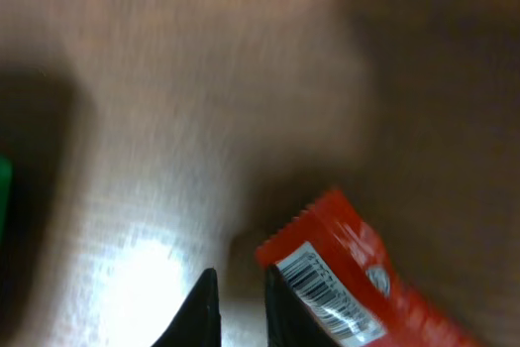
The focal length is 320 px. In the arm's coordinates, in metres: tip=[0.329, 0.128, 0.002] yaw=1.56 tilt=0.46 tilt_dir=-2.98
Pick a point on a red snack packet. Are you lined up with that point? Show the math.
Red snack packet: at (327, 252)
Going straight down, the gripper lands at: (235, 281)
Gap right in the picture ≈ 0.028 m
Gap up in the picture ≈ 0.013 m
Picture right, in the arm's axes = (cos(yaw), sin(yaw)) = (cos(1.56), sin(1.56)) = (0.011, 1.000)
Picture up, in the arm's axes = (-sin(yaw), cos(yaw)) = (-1.000, 0.011)
Move = gap right × picture right + gap up × picture up = 0.028 × (0.011, 1.000) + 0.013 × (-1.000, 0.011) = (-0.013, 0.028) m
Target = tip + move = (0.329, 0.128) + (-0.013, 0.028) = (0.316, 0.156) m
Length of the move = √((-0.013)² + 0.028²) = 0.031 m
Lined up (within 0.02 m)? 0.031 ≥ 0.02, so no
